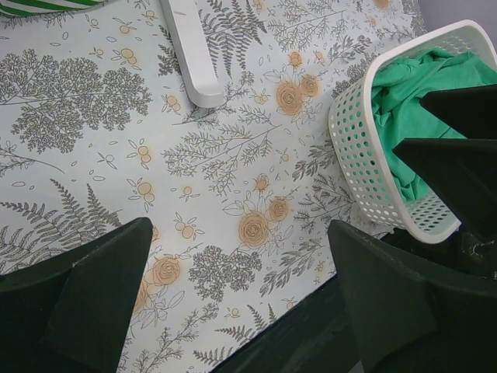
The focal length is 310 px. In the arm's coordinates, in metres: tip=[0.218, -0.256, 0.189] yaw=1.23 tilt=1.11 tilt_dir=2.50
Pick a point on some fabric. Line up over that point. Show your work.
Fabric: at (399, 85)
Going straight down, the gripper lands at: (152, 230)
Gap right in the image ≈ 0.298 m
Gap up in the image ≈ 0.195 m
Image right, in the arm's axes = (cos(yaw), sin(yaw)) = (cos(1.23), sin(1.23)) = (0.334, 0.942)
Image up, in the arm's axes = (-sin(yaw), cos(yaw)) = (-0.942, 0.334)
Move = gap right × image right + gap up × image up = 0.298 × (0.334, 0.942) + 0.195 × (-0.942, 0.334) = (-0.084, 0.346) m
Goal = tip + move = (0.218, -0.256) + (-0.084, 0.346) = (0.134, 0.090) m
Distance to move = √((-0.084)² + 0.346²) = 0.356 m
Lined up before the move (within 0.02 m)? 0.356 ≥ 0.02, so no
